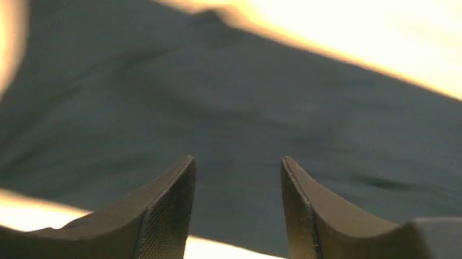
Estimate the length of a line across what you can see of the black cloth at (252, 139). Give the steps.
Actual size ≈ 19.2 cm
Endpoints: (227, 241), (276, 43)
Size in the image = √((276 - 227)² + (241 - 43)²) = 204 px
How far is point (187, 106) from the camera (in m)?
0.28
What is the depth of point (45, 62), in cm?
24.9
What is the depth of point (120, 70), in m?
0.27
